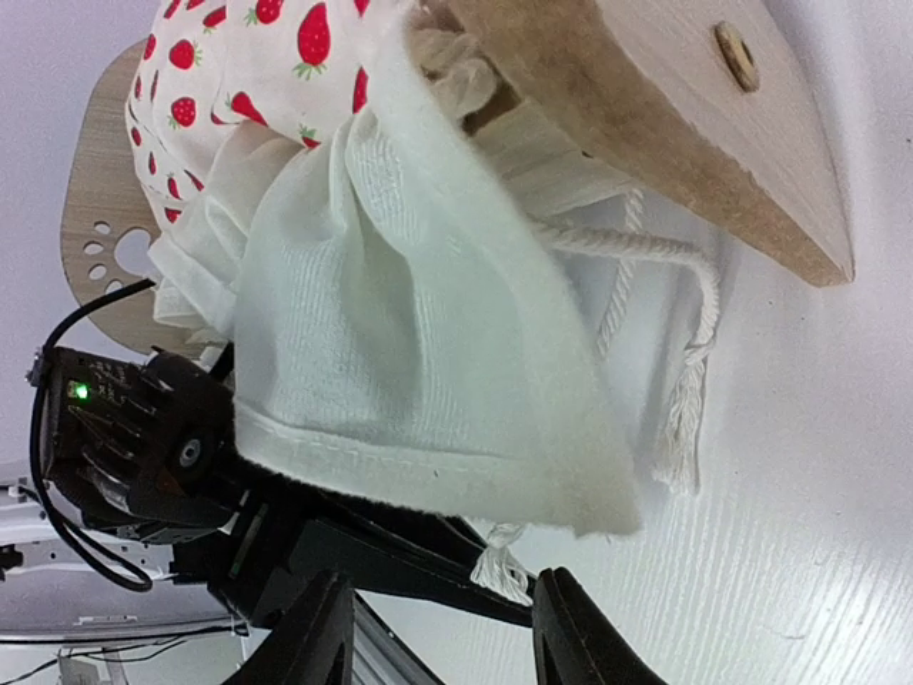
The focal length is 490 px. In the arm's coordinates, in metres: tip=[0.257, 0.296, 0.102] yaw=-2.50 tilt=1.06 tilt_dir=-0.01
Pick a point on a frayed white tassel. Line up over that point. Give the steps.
Frayed white tassel: at (500, 571)
Going straight down, the gripper lands at: (691, 499)
Error right in the picture ≈ -0.019 m
Error up in the picture ≈ -0.008 m
Picture right, in the arm's axes = (cos(yaw), sin(yaw)) = (cos(-2.50), sin(-2.50)) = (-0.801, -0.598)
Picture up, in the arm's axes = (-sin(yaw), cos(yaw)) = (0.598, -0.801)
Move = error right · picture right + error up · picture up = -0.019 · (-0.801, -0.598) + (-0.008) · (0.598, -0.801) = (0.010, 0.018) m
New position = tip + move = (0.257, 0.296) + (0.010, 0.018) = (0.267, 0.314) m
Distance to move = √(0.010² + 0.018²) = 0.021 m
Lined up to begin with (within 0.02 m)? 0.021 ≥ 0.02, so no
